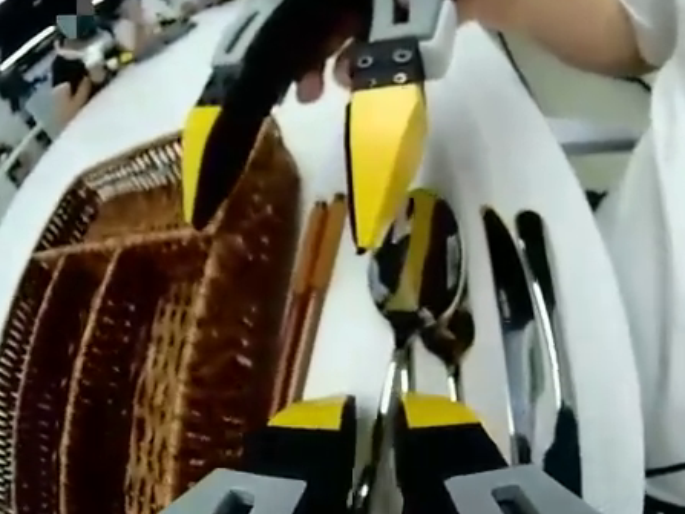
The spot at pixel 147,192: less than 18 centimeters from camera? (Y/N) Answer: N
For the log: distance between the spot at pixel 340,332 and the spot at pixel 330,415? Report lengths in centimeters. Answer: 6.1 centimeters
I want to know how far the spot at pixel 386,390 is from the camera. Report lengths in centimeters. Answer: 13.1 centimeters
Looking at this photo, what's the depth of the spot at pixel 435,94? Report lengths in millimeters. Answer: 244 millimeters
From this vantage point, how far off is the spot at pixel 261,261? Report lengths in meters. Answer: 0.156 meters
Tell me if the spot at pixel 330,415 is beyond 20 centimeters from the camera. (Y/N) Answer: N
